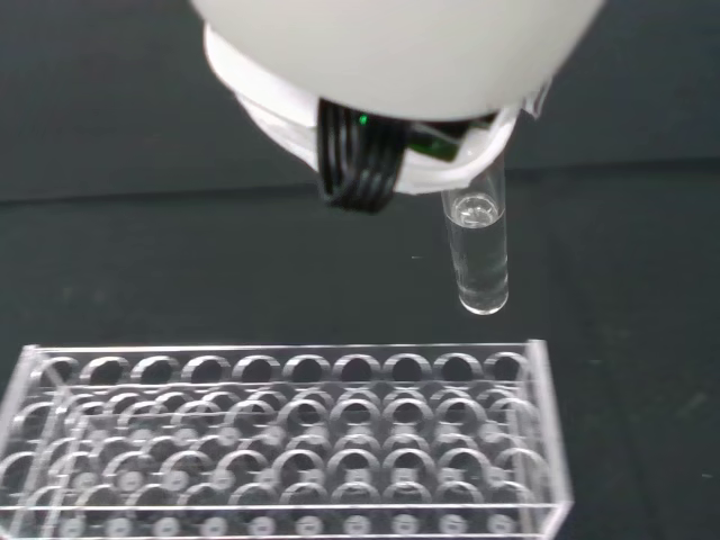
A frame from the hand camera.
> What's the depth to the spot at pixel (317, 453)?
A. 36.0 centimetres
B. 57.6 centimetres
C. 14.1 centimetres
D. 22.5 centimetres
A
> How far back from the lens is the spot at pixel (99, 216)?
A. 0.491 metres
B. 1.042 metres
A
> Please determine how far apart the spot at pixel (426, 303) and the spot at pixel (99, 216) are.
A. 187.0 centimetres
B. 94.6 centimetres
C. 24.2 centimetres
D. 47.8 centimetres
C
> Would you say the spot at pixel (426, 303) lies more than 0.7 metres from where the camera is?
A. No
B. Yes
A
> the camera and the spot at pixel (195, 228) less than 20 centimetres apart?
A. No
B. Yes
A
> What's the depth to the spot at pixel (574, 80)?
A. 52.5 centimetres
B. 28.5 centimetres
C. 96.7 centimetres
A
